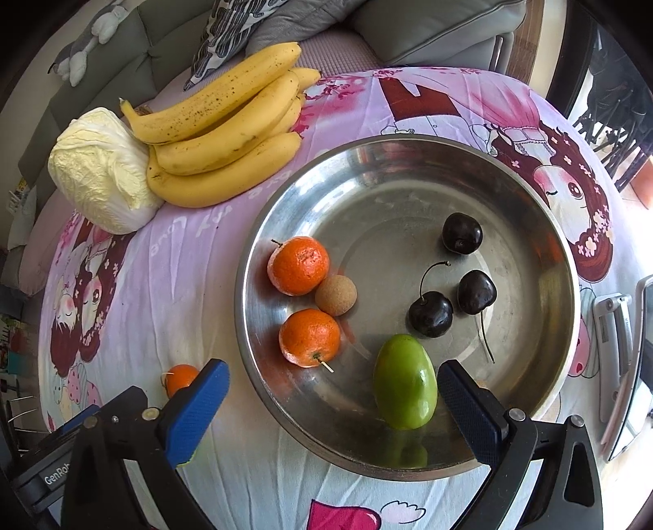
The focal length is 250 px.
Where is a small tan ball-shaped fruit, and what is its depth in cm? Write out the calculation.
Location: (336, 294)
Opposite edges: (321, 282), (351, 308)
Size in pixels = √((351 - 321)² + (308 - 282)²) = 40 px
Physical size ≈ 2.4 cm
Distance from the camera = focal length · physical size / size in pixels = 250 · 2.4 / 40 = 15.0 cm
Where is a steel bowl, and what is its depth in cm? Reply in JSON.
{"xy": [543, 228], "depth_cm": 13.0}
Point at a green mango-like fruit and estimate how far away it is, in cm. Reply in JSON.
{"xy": [405, 381], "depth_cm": 12.2}
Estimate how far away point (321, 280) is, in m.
0.158
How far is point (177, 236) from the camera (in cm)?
22.1
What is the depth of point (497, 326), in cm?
14.5
